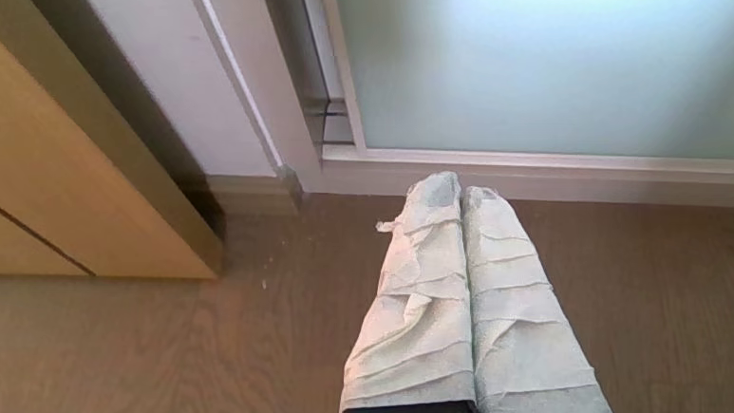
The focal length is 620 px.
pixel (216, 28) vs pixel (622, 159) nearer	pixel (216, 28)
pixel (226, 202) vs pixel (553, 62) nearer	pixel (553, 62)
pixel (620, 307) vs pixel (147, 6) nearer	pixel (147, 6)
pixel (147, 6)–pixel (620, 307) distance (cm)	58.8
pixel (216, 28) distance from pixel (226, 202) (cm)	29.0
